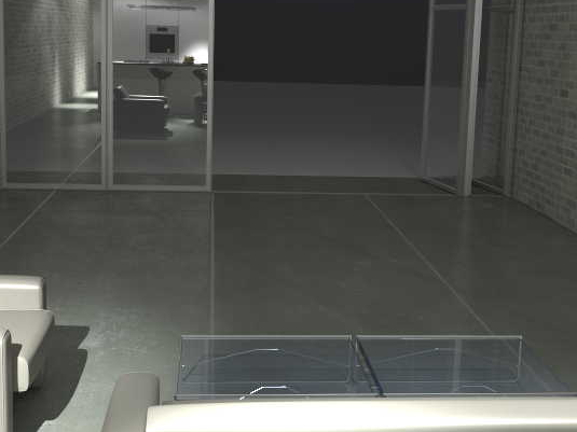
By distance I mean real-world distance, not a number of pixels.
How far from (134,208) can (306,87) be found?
805 inches

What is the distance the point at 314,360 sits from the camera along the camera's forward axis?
4.27m

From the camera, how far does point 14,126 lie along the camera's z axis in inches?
386

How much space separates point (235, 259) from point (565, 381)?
9.90ft

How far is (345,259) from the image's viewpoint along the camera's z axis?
23.9 ft

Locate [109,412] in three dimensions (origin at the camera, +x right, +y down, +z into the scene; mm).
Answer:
(-552, 605, 2975)

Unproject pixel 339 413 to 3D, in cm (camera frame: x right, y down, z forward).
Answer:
(14, 53, 256)

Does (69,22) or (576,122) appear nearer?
(576,122)

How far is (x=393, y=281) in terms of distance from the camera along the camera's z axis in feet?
21.9

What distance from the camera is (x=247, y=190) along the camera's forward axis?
33.7 feet

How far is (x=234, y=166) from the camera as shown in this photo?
12012 millimetres

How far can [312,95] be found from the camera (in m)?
25.7

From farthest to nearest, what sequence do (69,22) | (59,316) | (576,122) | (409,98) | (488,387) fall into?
(409,98)
(69,22)
(576,122)
(59,316)
(488,387)

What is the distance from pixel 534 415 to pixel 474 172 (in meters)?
8.69

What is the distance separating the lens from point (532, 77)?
9.73 metres

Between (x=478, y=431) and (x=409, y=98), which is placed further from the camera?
(x=409, y=98)

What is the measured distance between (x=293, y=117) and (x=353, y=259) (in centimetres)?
1182

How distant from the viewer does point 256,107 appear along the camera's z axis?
2124 cm

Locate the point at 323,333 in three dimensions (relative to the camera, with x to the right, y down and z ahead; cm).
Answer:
(20, 67, 549)

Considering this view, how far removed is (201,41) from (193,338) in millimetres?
5789

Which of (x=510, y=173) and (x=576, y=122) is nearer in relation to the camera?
(x=576, y=122)

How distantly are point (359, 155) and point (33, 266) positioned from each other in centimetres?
728

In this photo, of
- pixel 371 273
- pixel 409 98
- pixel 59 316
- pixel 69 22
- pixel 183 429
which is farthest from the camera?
pixel 409 98
